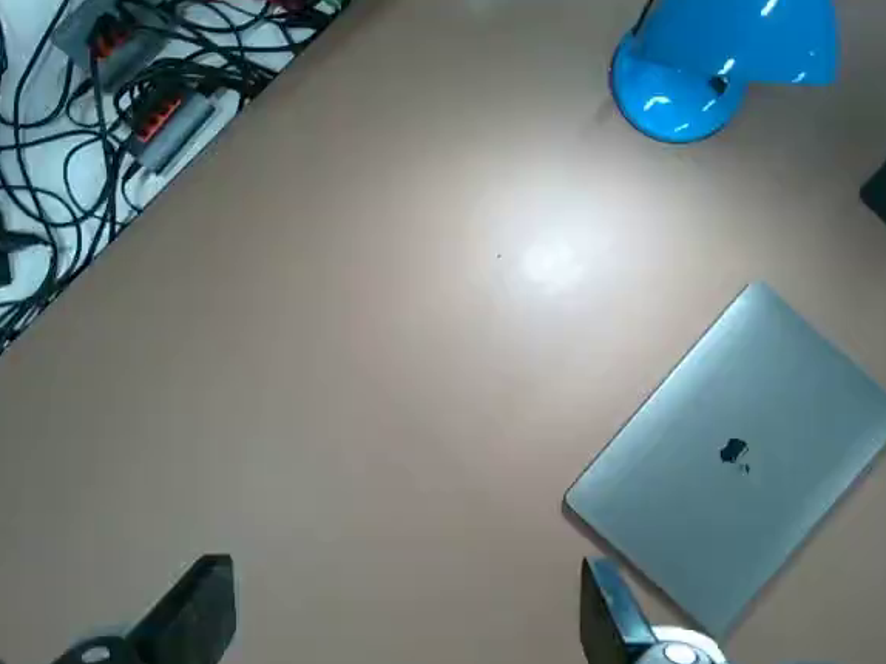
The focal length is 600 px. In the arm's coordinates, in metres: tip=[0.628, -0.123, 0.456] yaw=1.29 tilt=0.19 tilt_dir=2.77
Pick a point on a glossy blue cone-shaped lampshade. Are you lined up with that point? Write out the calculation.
Glossy blue cone-shaped lampshade: at (723, 31)
Spot straight below the gripper: (434, 448)
Error right in the picture ≈ 0.157 m
Error up in the picture ≈ 0.241 m
Picture right, in the arm's axes = (cos(yaw), sin(yaw)) = (cos(1.29), sin(1.29)) = (0.277, 0.961)
Picture up, in the arm's axes = (-sin(yaw), cos(yaw)) = (-0.961, 0.277)
Move = error right × picture right + error up × picture up = 0.157 × (0.277, 0.961) + 0.241 × (-0.961, 0.277) = (-0.188, 0.218) m
New position = tip + move = (0.628, -0.123) + (-0.188, 0.218) = (0.440, 0.095) m
Distance to move = √((-0.188)² + 0.218²) = 0.288 m
Lined up (within 0.02 m)? 0.288 ≥ 0.02, so no
